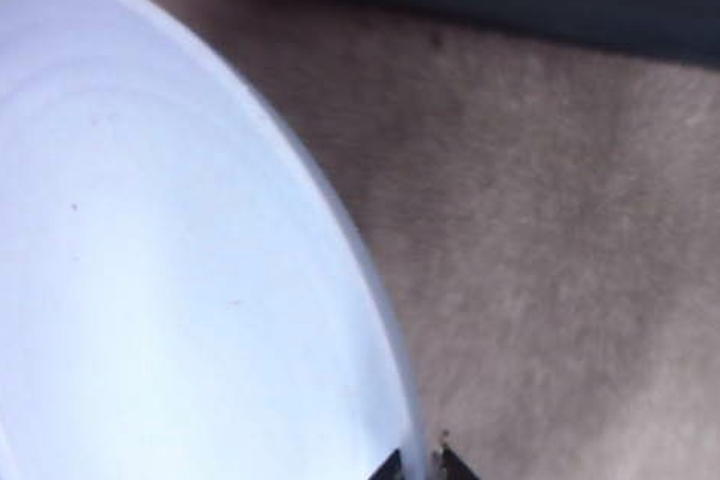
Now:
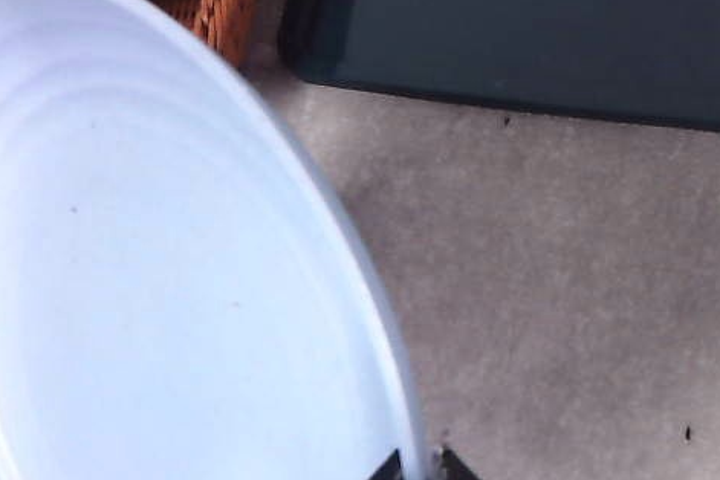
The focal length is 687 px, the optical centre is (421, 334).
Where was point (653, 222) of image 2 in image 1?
[655, 230]
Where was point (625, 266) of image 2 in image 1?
[609, 296]
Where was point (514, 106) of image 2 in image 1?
[450, 22]
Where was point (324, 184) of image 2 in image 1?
moved
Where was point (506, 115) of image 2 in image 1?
[439, 36]
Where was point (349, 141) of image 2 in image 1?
hidden
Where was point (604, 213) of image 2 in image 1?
[582, 210]
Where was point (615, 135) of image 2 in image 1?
[606, 81]
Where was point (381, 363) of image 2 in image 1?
moved
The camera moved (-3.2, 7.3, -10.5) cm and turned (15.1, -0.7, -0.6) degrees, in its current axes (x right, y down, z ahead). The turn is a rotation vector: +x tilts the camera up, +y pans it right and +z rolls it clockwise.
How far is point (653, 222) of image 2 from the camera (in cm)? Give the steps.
Same point in image 1: (655, 230)
Lens distortion: small
Corrected for the turn = (655, 230) rotated by (-15.1, 0.7, 0.6) degrees = (664, 415)
Parallax in y = 415 - 222 = 193 px
Pixels from centre = 415 - 334 = 81 px
Depth = (focal length * move down - pixels from centre * move ahead) / parallax = (687 * 7.3 - 81 * (-10.5)) / 193 = (5015.1 - (-850.5)) / 193 = 5865.6 / 193 = 30.4 cm
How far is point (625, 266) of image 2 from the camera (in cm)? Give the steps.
Same point in image 1: (609, 296)
Lens distortion: small
Corrected for the turn = (609, 296) rotated by (-15.1, 0.7, 0.6) degrees = (622, 481)
Parallax in y = 481 - 266 = 215 px
Pixels from centre = 481 - 334 = 147 px
Depth = (focal length * move down - pixels from centre * move ahead) / parallax = (687 * 7.3 - 147 * (-10.5)) / 215 = (5015.1 - (-1543.5)) / 215 = 6558.6 / 215 = 30.5 cm
